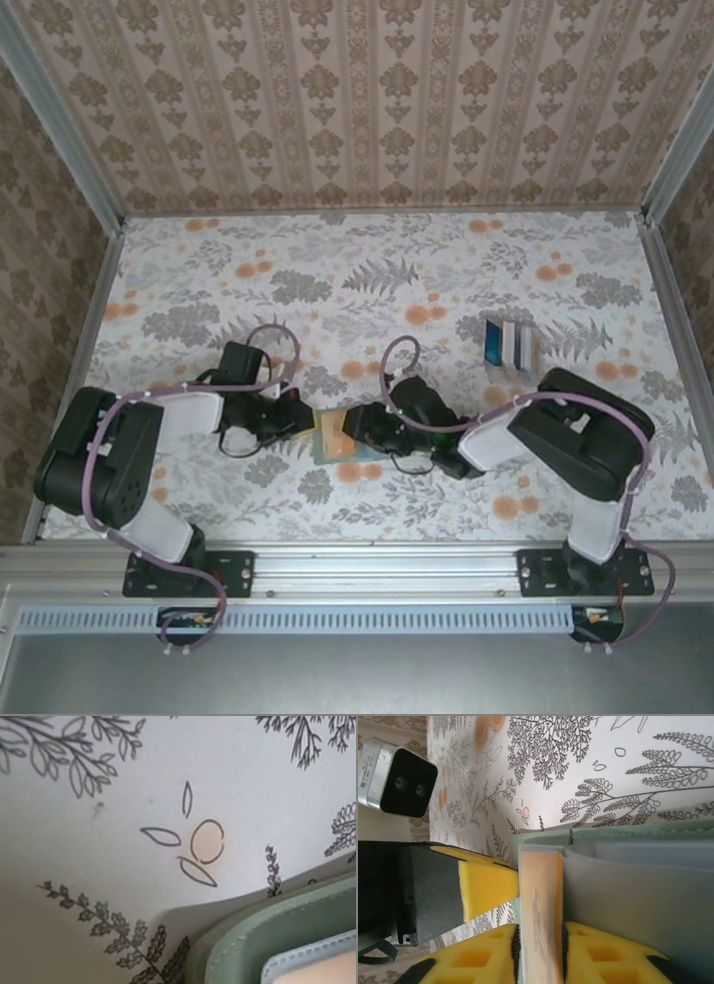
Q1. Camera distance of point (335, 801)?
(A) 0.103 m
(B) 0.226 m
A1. (A) 0.103 m

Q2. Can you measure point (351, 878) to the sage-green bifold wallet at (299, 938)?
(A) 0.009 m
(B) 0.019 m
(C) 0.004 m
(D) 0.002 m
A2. (B) 0.019 m

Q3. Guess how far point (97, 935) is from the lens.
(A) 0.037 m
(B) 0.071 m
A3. (B) 0.071 m

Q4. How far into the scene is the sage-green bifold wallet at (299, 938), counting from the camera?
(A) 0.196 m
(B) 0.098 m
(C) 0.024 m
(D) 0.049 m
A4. (B) 0.098 m

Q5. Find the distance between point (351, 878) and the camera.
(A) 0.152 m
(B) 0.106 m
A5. (B) 0.106 m

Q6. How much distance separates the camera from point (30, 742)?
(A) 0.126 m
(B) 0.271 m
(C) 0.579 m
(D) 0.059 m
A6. (D) 0.059 m

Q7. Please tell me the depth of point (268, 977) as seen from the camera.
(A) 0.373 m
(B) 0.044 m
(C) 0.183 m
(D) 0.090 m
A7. (D) 0.090 m

